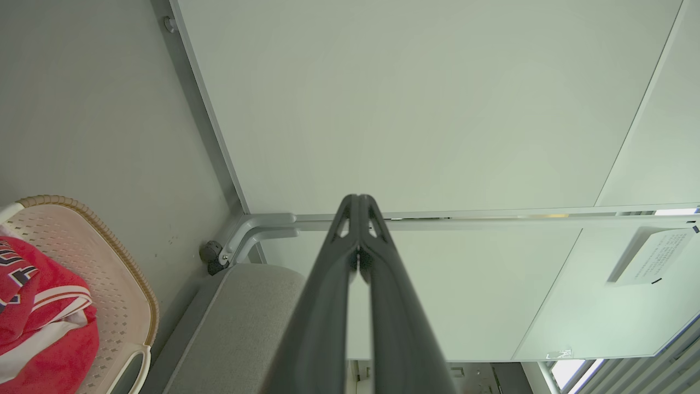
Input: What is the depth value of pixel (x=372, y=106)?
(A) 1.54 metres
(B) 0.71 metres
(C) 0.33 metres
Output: B
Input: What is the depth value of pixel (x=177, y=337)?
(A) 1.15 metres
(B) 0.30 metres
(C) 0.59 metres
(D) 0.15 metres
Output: C
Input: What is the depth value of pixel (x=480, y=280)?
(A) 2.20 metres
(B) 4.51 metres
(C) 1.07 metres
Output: C
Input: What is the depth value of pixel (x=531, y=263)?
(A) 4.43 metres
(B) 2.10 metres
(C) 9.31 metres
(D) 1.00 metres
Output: D
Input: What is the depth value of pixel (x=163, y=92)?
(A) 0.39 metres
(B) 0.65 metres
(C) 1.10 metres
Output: B
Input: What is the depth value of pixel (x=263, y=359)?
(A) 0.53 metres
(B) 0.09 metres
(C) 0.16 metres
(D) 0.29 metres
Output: A
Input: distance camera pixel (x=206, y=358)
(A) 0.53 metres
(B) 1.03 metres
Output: A
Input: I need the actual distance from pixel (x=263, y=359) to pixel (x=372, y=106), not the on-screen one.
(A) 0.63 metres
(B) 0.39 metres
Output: A
